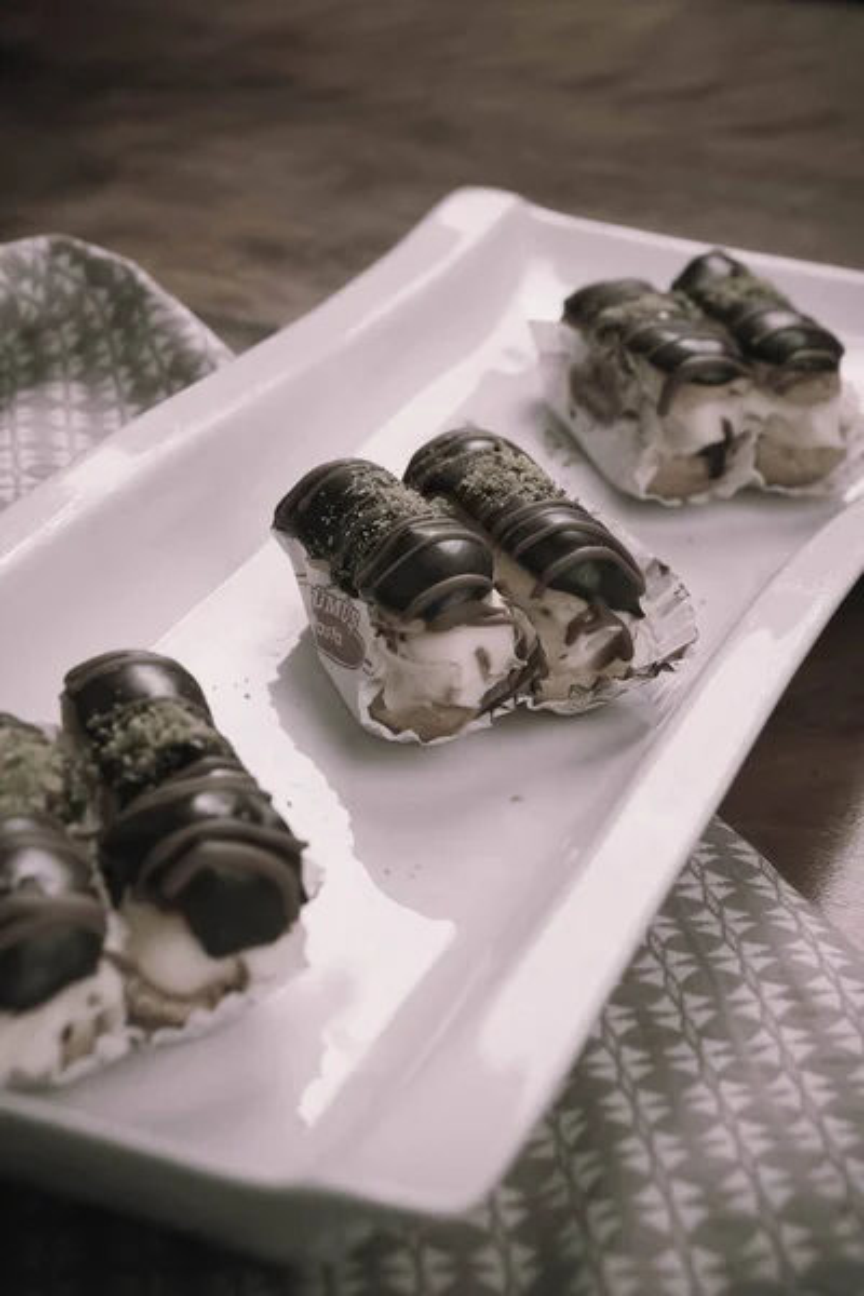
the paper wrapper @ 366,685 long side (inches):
3.2
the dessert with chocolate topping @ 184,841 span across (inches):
1.3
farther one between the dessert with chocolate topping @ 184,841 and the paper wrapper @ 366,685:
paper wrapper
